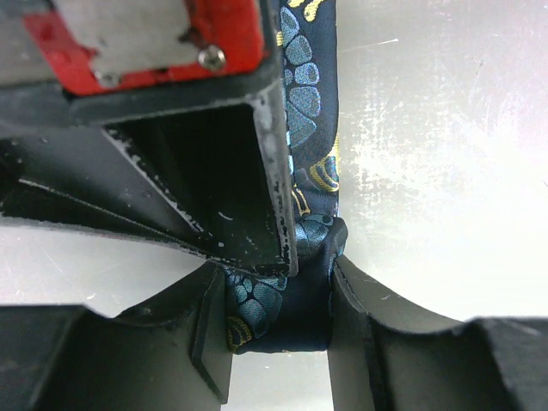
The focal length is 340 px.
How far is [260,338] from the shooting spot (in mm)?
120

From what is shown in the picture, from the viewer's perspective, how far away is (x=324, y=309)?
0.119 metres

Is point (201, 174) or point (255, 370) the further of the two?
point (255, 370)

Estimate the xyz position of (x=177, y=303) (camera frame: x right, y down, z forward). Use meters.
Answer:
(-0.023, 0.024, 0.081)

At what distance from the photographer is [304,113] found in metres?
0.130

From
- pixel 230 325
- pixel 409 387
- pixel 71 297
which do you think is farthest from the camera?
pixel 71 297

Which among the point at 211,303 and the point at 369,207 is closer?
the point at 211,303

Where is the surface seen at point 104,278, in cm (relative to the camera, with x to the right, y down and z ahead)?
(-8.2, 3.5, 16.3)

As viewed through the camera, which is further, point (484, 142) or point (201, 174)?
point (484, 142)

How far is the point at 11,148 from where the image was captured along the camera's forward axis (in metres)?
0.064

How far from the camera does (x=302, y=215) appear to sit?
0.427 ft

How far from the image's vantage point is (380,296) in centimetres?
8.5

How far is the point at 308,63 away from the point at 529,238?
123mm

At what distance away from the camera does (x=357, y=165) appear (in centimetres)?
14.2

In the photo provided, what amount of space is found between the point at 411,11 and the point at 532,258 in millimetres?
119

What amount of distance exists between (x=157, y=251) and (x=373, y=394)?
11.9cm

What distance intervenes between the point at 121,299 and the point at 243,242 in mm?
104

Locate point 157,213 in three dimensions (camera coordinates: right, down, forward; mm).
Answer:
(-27, 2, 79)

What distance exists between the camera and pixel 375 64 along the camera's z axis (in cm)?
13.1

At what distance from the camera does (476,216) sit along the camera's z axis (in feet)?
0.474

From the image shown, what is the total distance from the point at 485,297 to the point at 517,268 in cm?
1.9

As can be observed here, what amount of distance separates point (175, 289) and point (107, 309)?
9.8 centimetres

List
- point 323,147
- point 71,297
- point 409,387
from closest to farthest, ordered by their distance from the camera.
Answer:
point 409,387, point 323,147, point 71,297
